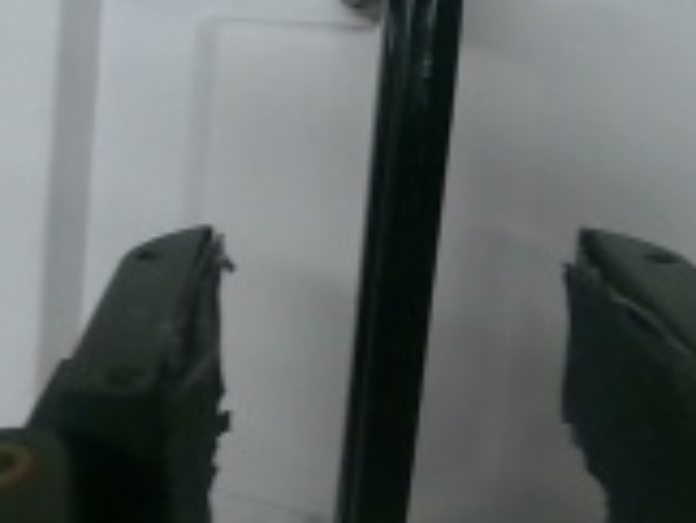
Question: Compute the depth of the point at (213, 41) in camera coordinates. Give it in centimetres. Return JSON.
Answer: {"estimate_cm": 15.9}

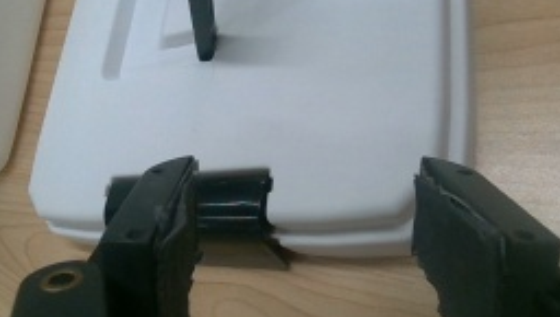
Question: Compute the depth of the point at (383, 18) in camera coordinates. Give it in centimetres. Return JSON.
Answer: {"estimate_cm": 15.4}

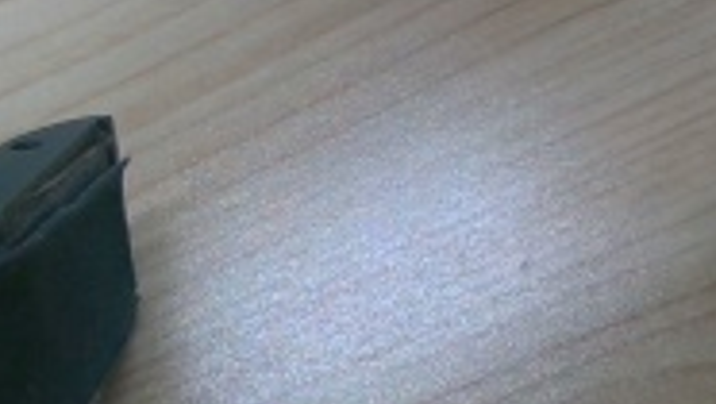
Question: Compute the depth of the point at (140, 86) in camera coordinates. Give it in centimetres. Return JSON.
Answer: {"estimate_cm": 12.7}

